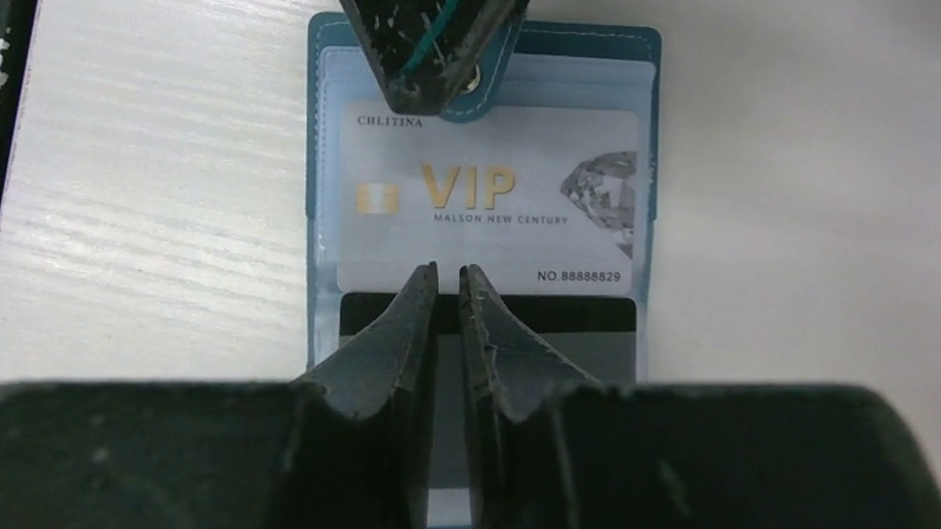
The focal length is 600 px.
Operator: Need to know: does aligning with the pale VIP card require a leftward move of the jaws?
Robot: Nope.
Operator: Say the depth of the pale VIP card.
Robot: 17.1 cm.
